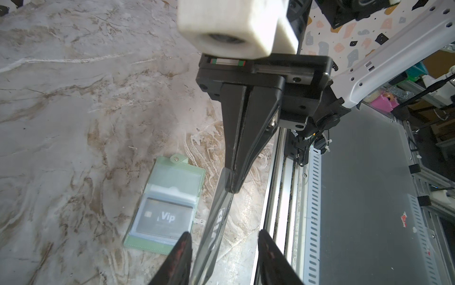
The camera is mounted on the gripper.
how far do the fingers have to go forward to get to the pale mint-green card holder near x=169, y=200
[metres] Still 0.171 metres.
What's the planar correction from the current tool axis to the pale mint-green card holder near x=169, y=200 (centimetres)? Shift 10.0 centimetres to the left and 12.7 centimetres down.
